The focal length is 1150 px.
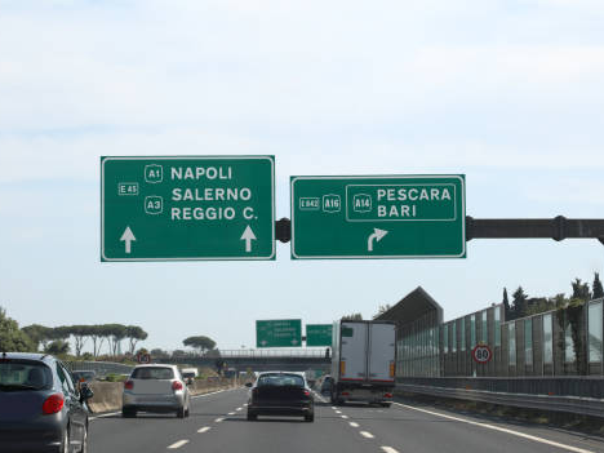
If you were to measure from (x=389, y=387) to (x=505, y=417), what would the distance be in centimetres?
1129

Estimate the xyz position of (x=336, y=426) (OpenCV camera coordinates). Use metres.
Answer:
(0.74, 4.35, 24.94)

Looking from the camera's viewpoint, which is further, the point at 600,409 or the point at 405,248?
the point at 405,248

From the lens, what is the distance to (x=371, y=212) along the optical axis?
1084 inches

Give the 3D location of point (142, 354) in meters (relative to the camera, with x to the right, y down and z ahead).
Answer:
(-6.90, 5.53, 49.52)

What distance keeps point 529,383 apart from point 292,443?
40.8 ft

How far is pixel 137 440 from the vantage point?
19253 mm

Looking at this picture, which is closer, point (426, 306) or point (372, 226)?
point (372, 226)

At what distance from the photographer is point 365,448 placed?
696 inches

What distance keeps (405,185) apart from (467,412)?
439 inches

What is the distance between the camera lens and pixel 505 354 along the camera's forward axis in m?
41.2

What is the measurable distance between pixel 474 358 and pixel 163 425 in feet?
66.0

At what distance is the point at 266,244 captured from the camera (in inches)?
1077

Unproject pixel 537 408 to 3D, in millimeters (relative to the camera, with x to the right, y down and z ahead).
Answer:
(5667, 4379, 27678)

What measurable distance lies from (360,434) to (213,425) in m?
4.55

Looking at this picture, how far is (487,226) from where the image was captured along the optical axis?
26639 mm

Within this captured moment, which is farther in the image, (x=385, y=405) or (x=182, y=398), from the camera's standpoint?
(x=385, y=405)

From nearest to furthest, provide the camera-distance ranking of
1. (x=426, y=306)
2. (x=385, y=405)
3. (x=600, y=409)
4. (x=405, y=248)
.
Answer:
(x=600, y=409) → (x=405, y=248) → (x=385, y=405) → (x=426, y=306)

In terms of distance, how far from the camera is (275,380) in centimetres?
2799

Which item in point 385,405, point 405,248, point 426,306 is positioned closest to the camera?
point 405,248

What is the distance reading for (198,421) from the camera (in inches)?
1066

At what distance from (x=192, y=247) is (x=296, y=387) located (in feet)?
13.9

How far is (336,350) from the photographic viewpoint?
44.8 metres
